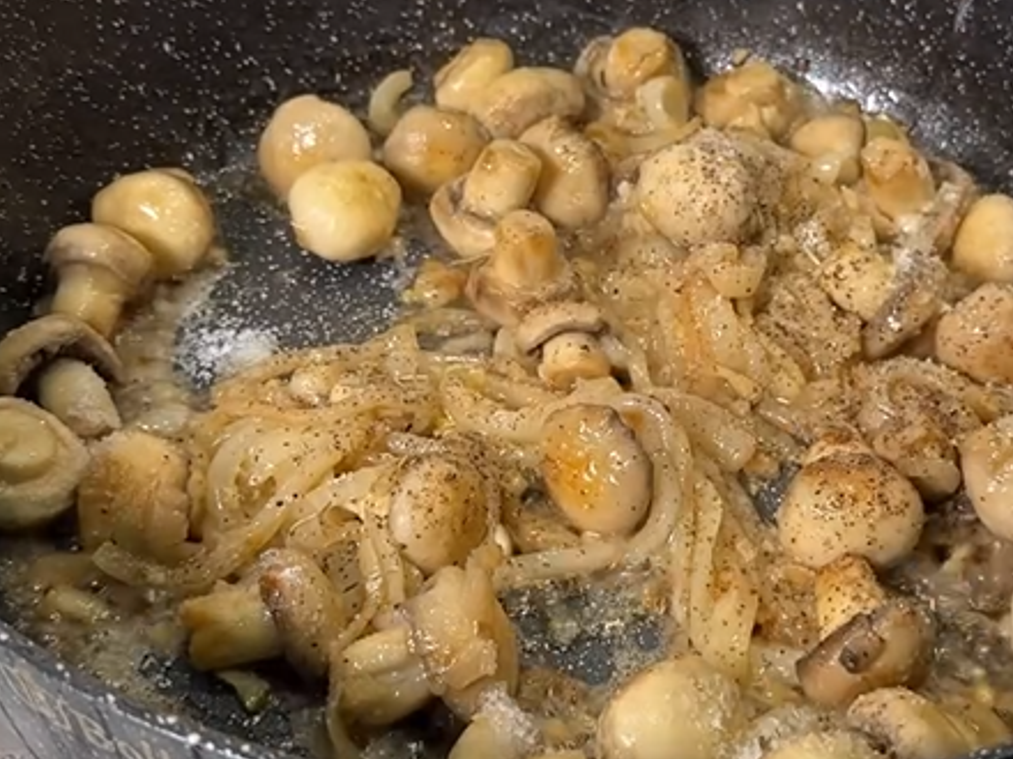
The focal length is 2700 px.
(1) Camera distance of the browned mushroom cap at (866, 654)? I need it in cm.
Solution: It's 54 centimeters away.
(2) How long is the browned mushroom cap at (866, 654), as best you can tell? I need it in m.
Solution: My estimate is 0.03 meters.
